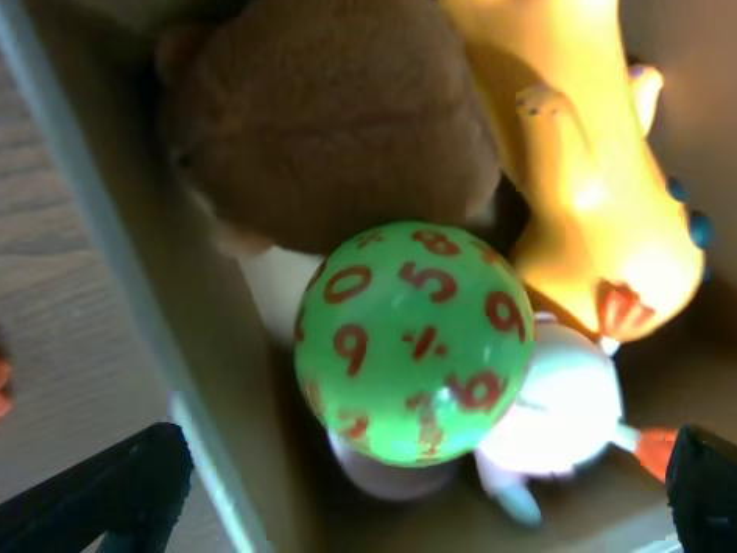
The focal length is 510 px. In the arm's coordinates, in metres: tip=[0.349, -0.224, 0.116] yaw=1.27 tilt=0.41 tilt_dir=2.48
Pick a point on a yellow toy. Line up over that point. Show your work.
Yellow toy: pixel (608, 256)
Going straight down, the gripper lands at: (403, 418)
Error right in the image ≈ 0.069 m
Error up in the image ≈ 0.035 m
Image right, in the arm's axes = (cos(yaw), sin(yaw)) = (cos(1.27), sin(1.27)) = (0.296, 0.955)
Image up, in the arm's axes = (-sin(yaw), cos(yaw)) = (-0.955, 0.296)
Move = error right × image right + error up × image up = 0.069 × (0.296, 0.955) + 0.035 × (-0.955, 0.296) = (-0.013, 0.076) m
Target = tip + move = (0.349, -0.224) + (-0.013, 0.076) = (0.336, -0.148) m
Length of the move = √((-0.013)² + 0.076²) = 0.077 m
Already lined up (within 0.02 m)? 0.077 ≥ 0.02, so no
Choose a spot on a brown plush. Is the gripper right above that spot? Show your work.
Brown plush: pixel (324, 126)
Going straight down, the gripper lands at: (403, 418)
Error right in the image ≈ -0.018 m
Error up in the image ≈ 0.068 m
Image right, in the arm's axes = (cos(yaw), sin(yaw)) = (cos(1.27), sin(1.27)) = (0.296, 0.955)
Image up, in the arm's axes = (-sin(yaw), cos(yaw)) = (-0.955, 0.296)
Move = error right × image right + error up × image up = -0.018 × (0.296, 0.955) + 0.068 × (-0.955, 0.296) = (-0.070, 0.003) m
Target = tip + move = (0.349, -0.224) + (-0.070, 0.003) = (0.279, -0.221) m
Length of the move = √((-0.070)² + 0.003²) = 0.070 m
Lined up (within 0.02 m)? 0.070 ≥ 0.02, so no
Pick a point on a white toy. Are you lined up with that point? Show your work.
White toy: pixel (560, 427)
Going straight down, the gripper lands at: (403, 418)
Error right in the image ≈ 0.051 m
Error up in the image ≈ -0.017 m
Image right, in the arm's axes = (cos(yaw), sin(yaw)) = (cos(1.27), sin(1.27)) = (0.296, 0.955)
Image up, in the arm's axes = (-sin(yaw), cos(yaw)) = (-0.955, 0.296)
Move = error right × image right + error up × image up = 0.051 × (0.296, 0.955) + (-0.017) × (-0.955, 0.296) = (0.031, 0.044) m
Target = tip + move = (0.349, -0.224) + (0.031, 0.044) = (0.380, -0.180) m
Length of the move = √(0.031² + 0.044²) = 0.054 m
Lined up (within 0.02 m)? 0.054 ≥ 0.02, so no
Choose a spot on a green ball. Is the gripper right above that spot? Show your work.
Green ball: pixel (413, 326)
Going straight down, the gripper lands at: (403, 418)
Error right in the image ≈ 0.002 m
Error up in the image ≈ 0.021 m
Image right, in the arm's axes = (cos(yaw), sin(yaw)) = (cos(1.27), sin(1.27)) = (0.296, 0.955)
Image up, in the arm's axes = (-sin(yaw), cos(yaw)) = (-0.955, 0.296)
Move = error right × image right + error up × image up = 0.002 × (0.296, 0.955) + 0.021 × (-0.955, 0.296) = (-0.019, 0.008) m
Target = tip + move = (0.349, -0.224) + (-0.019, 0.008) = (0.330, -0.216) m
Length of the move = √((-0.019)² + 0.008²) = 0.021 m
Lined up (within 0.02 m)? 0.021 ≥ 0.02, so no
